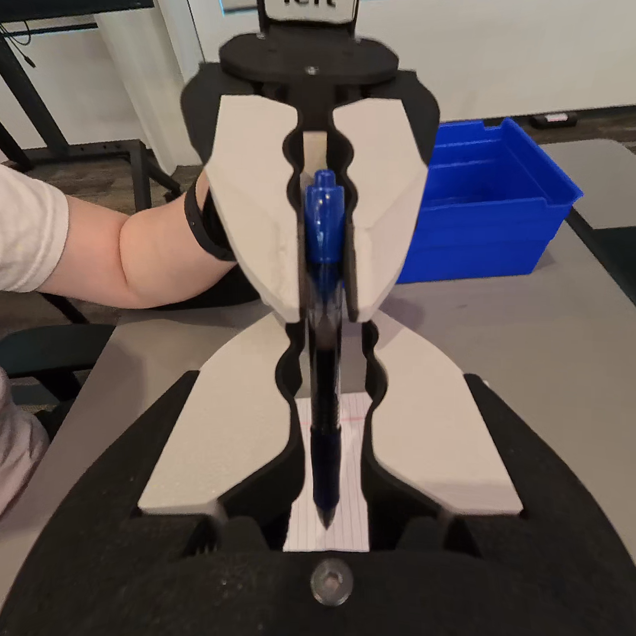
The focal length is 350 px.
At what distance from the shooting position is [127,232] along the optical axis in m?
0.360

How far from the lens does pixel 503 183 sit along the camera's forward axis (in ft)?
1.558

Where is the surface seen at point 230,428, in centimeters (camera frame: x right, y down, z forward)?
(-1.9, 2.4, 7.6)

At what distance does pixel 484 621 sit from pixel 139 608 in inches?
1.77

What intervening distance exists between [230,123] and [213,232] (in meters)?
0.159

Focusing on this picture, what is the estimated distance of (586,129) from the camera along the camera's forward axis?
2.428 m

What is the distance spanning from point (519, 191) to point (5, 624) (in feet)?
1.715

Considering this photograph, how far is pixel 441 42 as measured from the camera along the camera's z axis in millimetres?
2319

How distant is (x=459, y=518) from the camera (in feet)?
0.190

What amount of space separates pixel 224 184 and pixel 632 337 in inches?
15.84

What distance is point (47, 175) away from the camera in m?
2.865

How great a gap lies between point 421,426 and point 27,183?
1.307 feet

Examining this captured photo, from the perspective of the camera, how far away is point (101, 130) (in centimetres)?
273.6

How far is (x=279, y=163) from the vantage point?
0.345 feet

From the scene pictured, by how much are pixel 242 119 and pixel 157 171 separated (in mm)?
2048

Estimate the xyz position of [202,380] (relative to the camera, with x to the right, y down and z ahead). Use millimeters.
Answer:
(-29, 16, 90)

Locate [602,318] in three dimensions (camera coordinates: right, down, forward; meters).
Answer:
(0.292, 0.001, 0.344)

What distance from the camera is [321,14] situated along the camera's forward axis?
0.161 m
